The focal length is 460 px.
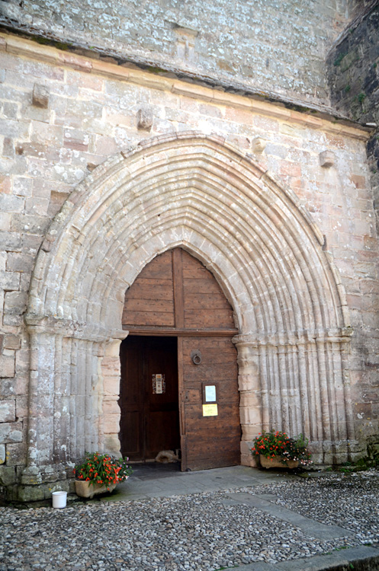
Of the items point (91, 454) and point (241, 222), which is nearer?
point (91, 454)

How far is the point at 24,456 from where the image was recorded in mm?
4289

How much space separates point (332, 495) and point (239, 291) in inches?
111

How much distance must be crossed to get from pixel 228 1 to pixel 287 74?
1.40m

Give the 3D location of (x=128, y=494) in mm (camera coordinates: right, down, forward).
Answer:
(-621, 2131, 4730)

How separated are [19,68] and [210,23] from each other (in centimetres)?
317

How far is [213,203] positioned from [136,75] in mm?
1801

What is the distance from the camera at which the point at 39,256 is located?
4.60 meters

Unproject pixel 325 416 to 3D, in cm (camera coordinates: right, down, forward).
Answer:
(170, 165, 582)

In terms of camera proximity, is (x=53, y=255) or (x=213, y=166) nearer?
(x=53, y=255)

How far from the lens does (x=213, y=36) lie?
674cm

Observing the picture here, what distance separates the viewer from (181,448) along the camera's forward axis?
5.92m

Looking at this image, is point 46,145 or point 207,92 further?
point 207,92

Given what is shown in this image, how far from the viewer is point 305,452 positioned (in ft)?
18.4

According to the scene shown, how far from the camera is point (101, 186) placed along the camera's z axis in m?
5.06

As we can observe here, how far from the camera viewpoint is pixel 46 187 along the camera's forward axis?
4.85 metres

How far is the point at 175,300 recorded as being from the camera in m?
6.16

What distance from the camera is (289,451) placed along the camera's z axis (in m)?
5.63

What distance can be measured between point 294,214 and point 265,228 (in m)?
0.42

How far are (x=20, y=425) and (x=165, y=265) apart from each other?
2.74m

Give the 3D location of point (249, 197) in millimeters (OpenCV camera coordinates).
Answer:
(790, -1155, 6094)
